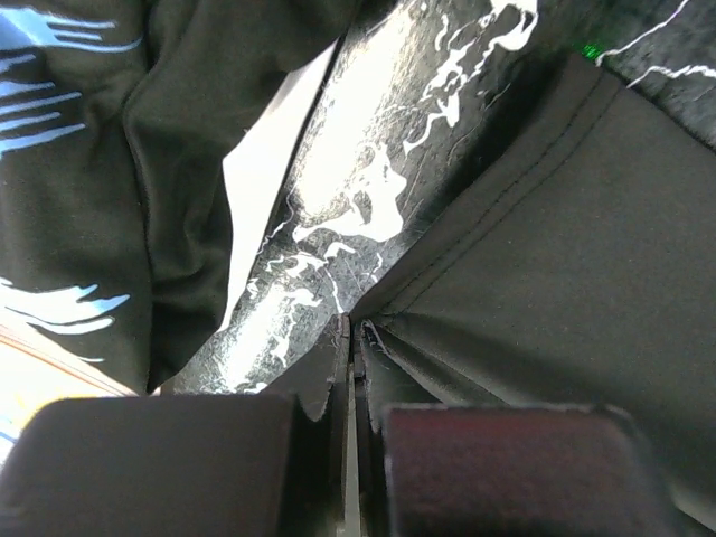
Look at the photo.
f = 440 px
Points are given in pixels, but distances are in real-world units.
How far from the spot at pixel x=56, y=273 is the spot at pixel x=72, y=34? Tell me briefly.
The distance is about 6.2 cm.
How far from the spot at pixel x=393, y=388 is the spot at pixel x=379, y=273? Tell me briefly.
The distance is about 10.5 cm.
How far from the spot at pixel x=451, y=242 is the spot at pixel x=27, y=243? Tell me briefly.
The distance is about 13.5 cm.
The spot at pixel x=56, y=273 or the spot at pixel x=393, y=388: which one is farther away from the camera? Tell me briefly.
The spot at pixel x=56, y=273 is deeper.
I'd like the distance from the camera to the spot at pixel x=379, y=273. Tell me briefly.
It's about 18.9 cm away.
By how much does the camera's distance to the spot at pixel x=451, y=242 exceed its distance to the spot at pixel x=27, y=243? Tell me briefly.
5.5 cm, approximately.
